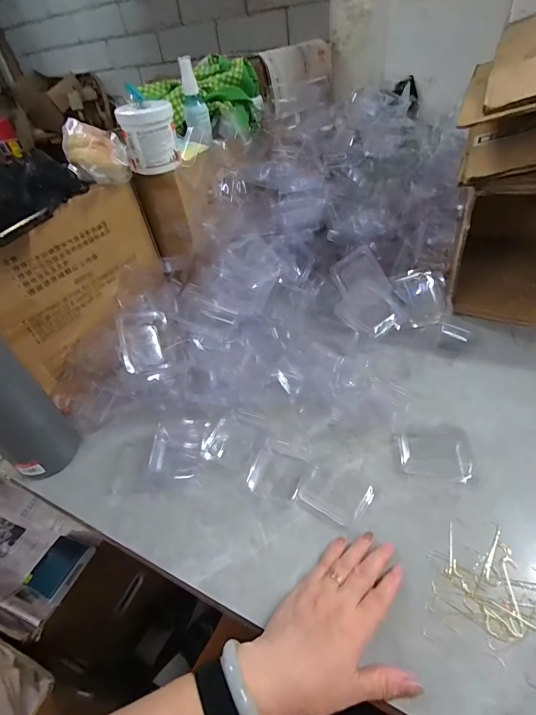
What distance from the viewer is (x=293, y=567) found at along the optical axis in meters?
0.378

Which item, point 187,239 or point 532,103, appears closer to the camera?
point 532,103

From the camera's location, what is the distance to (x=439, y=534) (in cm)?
38.2

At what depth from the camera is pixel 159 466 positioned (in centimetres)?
47.5

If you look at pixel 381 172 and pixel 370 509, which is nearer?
pixel 370 509

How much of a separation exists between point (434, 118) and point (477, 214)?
282 mm

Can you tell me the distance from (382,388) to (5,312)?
1.693ft

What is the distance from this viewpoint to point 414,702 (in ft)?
0.955

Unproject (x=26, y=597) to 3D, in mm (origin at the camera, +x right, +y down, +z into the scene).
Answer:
(-477, 474, 720)

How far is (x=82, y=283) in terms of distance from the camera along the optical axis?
553mm

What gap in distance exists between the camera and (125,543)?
418mm

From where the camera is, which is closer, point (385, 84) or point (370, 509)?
point (370, 509)

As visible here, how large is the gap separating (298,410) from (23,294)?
399 millimetres

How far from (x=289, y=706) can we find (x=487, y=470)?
31.3cm

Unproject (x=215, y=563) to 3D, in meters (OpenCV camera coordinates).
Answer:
(-0.056, 0.219, 0.387)

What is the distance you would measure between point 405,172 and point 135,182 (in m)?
0.506

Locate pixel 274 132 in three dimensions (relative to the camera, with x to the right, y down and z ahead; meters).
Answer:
(0.012, -0.423, 0.683)

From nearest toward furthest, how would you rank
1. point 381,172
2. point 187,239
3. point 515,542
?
point 515,542, point 187,239, point 381,172

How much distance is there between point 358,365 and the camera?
564 mm

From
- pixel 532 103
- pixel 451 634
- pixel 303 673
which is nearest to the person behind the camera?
pixel 303 673

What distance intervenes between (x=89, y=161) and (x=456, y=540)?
25.29 inches

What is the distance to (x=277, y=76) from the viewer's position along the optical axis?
2.267ft

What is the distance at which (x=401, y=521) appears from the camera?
1.300 feet
